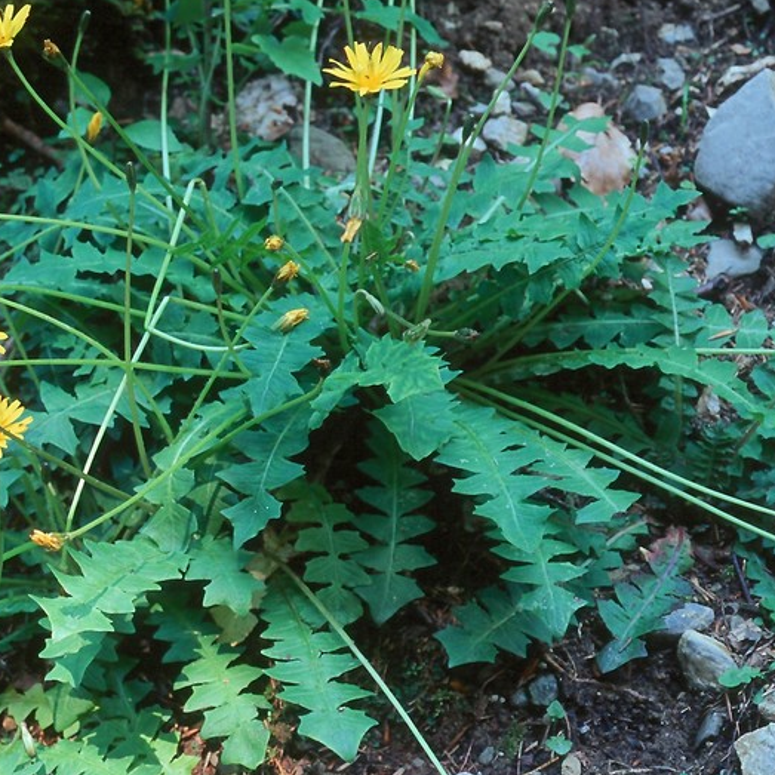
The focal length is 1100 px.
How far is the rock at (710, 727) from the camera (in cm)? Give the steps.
Edges: (719, 709), (698, 746)
True size ~ 8.6 cm
Size in pixels = sqrt((719 - 698)**2 + (746 - 709)**2) = 43 px
Depth = focal length * true size / size in pixels = 1100 * 8.6 / 43 = 220.0 cm
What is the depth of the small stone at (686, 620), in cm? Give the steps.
Edges: (659, 627), (715, 615)
True size ~ 12.3 cm
Size in pixels = sqrt((715 - 659)**2 + (627 - 615)**2) = 57 px
Depth = focal length * true size / size in pixels = 1100 * 12.3 / 57 = 237.4 cm
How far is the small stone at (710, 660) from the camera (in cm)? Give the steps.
Edges: (678, 639), (721, 678)
True size ~ 12.2 cm
Size in pixels = sqrt((721 - 678)**2 + (678 - 639)**2) = 58 px
Depth = focal length * true size / size in pixels = 1100 * 12.2 / 58 = 231.4 cm
